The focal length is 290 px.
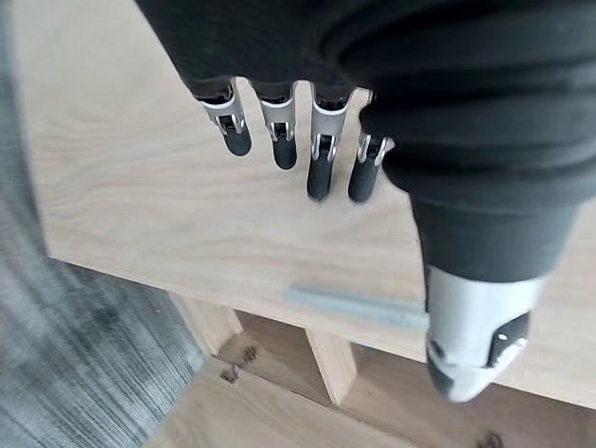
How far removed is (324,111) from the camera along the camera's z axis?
0.13m

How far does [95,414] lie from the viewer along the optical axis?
0.61 m

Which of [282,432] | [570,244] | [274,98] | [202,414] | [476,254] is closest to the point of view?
[476,254]

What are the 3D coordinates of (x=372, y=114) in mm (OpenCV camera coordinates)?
(15, -22, 62)

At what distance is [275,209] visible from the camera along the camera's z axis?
0.27 m

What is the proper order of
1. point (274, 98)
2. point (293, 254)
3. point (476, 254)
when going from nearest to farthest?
point (476, 254), point (274, 98), point (293, 254)

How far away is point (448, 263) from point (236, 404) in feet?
2.21

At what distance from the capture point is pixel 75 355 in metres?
0.59

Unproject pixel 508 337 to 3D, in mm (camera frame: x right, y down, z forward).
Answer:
(50, 27, 68)

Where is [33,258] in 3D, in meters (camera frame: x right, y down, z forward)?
(-0.475, 0.062, 0.538)

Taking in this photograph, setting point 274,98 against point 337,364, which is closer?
point 274,98

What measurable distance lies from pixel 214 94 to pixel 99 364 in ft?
2.37

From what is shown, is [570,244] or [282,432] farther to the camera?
[282,432]

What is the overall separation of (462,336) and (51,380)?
2.462 feet

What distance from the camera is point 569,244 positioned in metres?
0.17

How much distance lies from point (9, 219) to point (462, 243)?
0.69 m

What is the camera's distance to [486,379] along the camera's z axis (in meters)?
0.07

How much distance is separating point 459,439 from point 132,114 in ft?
2.05

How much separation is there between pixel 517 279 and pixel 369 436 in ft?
1.74

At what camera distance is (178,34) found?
76 mm

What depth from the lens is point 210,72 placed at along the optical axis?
8.8 centimetres

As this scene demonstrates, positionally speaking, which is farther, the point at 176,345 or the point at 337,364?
the point at 176,345

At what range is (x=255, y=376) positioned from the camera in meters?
0.64
